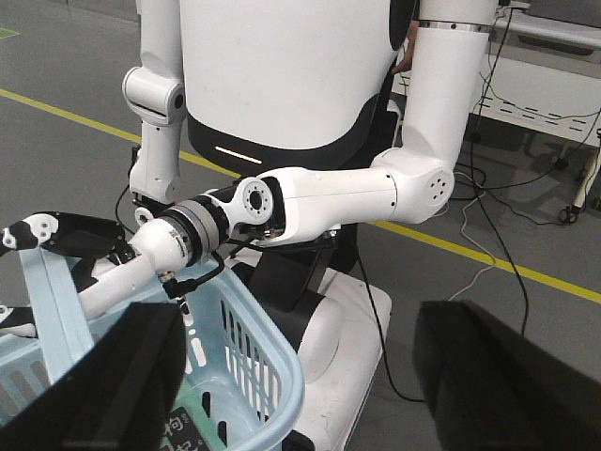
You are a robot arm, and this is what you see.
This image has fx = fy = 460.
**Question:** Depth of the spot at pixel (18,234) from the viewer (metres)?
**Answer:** 0.386 m

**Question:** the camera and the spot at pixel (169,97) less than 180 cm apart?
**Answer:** yes

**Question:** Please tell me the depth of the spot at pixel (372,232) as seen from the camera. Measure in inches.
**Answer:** 75.2 in

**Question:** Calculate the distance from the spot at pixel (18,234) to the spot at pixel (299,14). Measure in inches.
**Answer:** 14.4 in

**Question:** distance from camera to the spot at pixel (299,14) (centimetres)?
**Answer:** 53.0 cm

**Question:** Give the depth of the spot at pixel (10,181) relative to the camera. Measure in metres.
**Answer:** 1.895 m

